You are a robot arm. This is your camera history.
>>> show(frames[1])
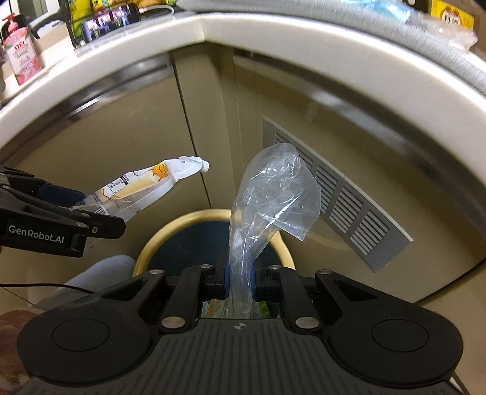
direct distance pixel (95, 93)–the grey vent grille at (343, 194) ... 31.8 cm
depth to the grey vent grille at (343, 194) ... 22.2 cm
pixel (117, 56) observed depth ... 20.3 cm
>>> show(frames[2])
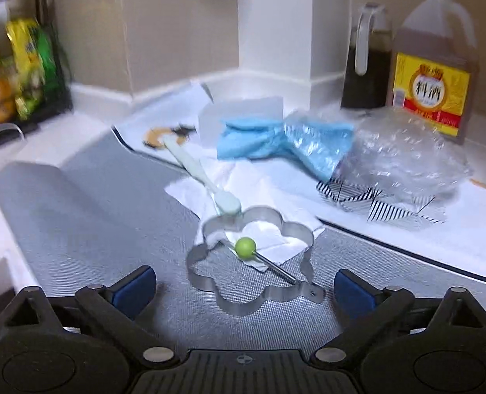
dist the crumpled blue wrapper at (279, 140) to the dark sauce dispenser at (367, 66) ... 23.3 cm
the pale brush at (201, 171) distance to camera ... 27.6 cm
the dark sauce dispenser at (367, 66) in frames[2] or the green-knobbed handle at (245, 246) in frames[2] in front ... the green-knobbed handle
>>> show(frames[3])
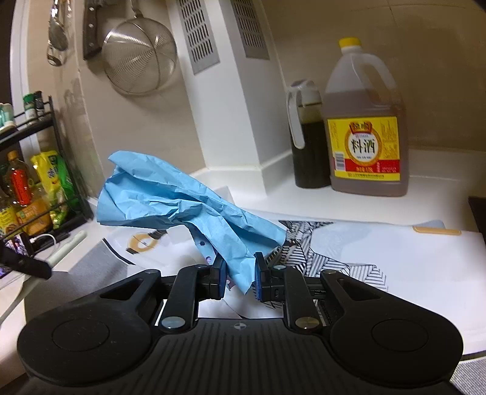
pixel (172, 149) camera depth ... 43.5 cm
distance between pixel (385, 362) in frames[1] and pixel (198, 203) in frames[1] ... 47.0 cm
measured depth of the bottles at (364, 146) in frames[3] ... 29.5 cm
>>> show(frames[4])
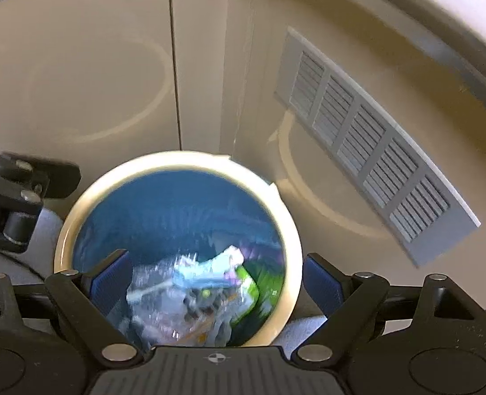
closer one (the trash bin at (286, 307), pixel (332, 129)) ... pixel (332, 129)
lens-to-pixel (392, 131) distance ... 22.6 cm
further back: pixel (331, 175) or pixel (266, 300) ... pixel (266, 300)
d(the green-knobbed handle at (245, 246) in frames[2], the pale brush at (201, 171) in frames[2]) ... 11.0 cm
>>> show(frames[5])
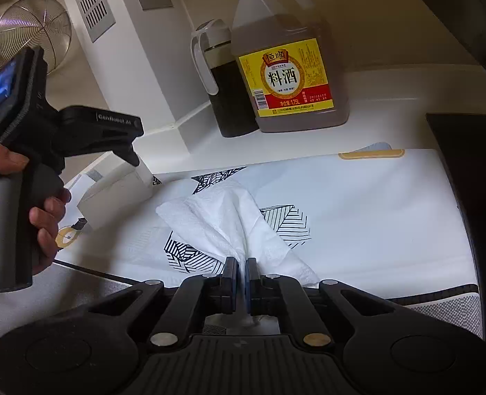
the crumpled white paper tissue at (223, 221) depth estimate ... 16.7 cm
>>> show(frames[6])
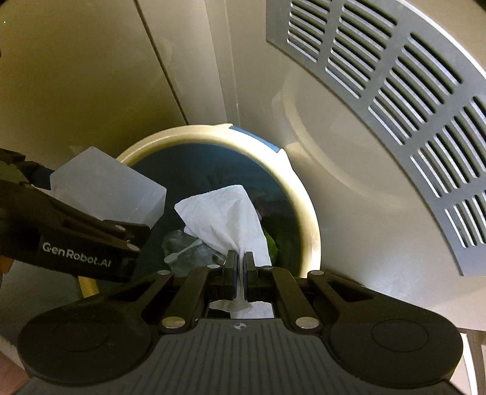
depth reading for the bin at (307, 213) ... 22.0 cm
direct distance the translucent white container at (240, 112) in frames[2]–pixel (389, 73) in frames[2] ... 24.4 cm
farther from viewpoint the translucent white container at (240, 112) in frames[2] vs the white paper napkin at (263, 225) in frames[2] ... the translucent white container
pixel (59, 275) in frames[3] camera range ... 25.5 cm
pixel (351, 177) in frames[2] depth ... 25.7 cm
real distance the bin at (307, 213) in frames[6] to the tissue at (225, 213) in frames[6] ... 9.0 cm
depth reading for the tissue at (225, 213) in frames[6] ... 17.4 cm
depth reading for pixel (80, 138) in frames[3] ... 37.1 cm
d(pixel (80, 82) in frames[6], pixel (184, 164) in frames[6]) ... 17.8 cm
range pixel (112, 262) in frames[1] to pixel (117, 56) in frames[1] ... 35.1 cm
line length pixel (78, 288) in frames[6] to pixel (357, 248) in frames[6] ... 33.4 cm
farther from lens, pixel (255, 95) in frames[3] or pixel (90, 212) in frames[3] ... pixel (90, 212) in frames[3]
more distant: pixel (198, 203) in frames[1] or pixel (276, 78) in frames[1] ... pixel (198, 203) in frames[1]
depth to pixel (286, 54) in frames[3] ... 40.9 cm
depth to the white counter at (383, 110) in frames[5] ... 32.6 cm
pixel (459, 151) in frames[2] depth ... 23.4 cm
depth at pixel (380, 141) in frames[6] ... 11.8 cm
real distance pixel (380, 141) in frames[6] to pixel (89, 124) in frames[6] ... 29.6 cm
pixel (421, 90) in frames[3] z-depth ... 27.0 cm
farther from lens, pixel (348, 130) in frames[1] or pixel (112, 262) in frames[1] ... pixel (112, 262) in frames[1]
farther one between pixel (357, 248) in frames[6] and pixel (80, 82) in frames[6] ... pixel (357, 248) in frames[6]
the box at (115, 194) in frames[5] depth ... 28.8 cm
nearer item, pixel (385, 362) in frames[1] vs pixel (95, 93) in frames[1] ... pixel (385, 362) in frames[1]
